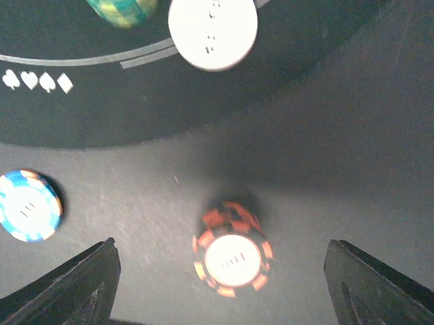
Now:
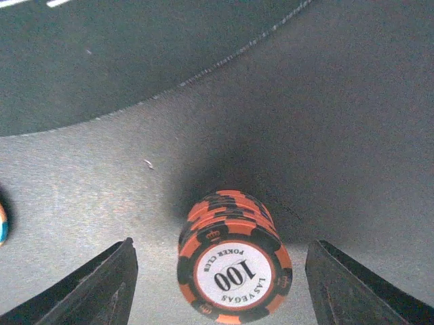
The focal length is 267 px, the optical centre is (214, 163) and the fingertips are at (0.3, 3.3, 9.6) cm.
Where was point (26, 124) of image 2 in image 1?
[89, 141]
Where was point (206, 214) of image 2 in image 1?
[216, 217]
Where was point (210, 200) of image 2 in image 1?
[220, 207]
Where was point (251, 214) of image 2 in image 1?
[247, 218]
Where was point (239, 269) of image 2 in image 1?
[238, 257]
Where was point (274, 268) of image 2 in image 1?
[261, 257]
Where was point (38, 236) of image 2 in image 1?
[83, 226]
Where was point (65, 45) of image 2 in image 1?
[128, 92]
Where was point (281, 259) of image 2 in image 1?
[265, 251]
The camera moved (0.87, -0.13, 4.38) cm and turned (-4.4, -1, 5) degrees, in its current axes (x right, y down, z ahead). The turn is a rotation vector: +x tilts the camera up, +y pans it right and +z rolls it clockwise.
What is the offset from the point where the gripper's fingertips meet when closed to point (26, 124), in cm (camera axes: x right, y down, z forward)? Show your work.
Match in image 1: (89, 141)
Lens distortion: small
Without the rotation = (89, 141) rotated by (4.4, 1, -5) degrees = (91, 131)
Parallax in x = 91 - 26 = 65 px
Pixels from centre = 91 - 214 = -123 px
Depth = (focal length * move right - pixels from centre * move ahead) / parallax = (267 * 0.87 - (-123) * 4.38) / 65 = (232.29 - (-538.74)) / 65 = 771.03 / 65 = 11.9 cm
Right of the camera = (x - centre x) * depth / focal length = (26 - 214) * 11.9 / 267 = -8.4 cm
Down from the camera = (y - centre y) * depth / focal length = (124 - 163) * 11.9 / 267 = -1.7 cm
From the fingertips = (right, down, depth) - fingertips = (-8.4, -1.7, 11.9) - (0.3, 3.3, 9.6) = (-8.7, -5.0, 2.3) cm
Between the fingers? no
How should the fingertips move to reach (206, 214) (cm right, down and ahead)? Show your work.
Match in image 1: (216, 217)
Lens distortion: small
Without the rotation = (216, 217) rotated by (4.4, 1, -5) degrees = (224, 195)
Parallax in y = 195 - 214 = -19 px
Pixels from centre = 195 - 163 = 32 px
Depth = (focal length * move down - pixels from centre * move ahead) / parallax = (267 * (-0.13) - 32 * 4.38) / (-19) = (-34.71 - 140.16) / (-19) = -174.87 / (-19) = 9.2 cm
Right of the camera = (x - centre x) * depth / focal length = (206 - 214) * 9.2 / 267 = -0.3 cm
Down from the camera = (y - centre y) * depth / focal length = (214 - 163) * 9.2 / 267 = 1.8 cm
From the fingertips = (right, down, depth) - fingertips = (-0.3, 1.8, 9.2) - (0.3, 3.3, 9.6) = (-0.6, -1.5, -0.4) cm
Between the fingers? maybe
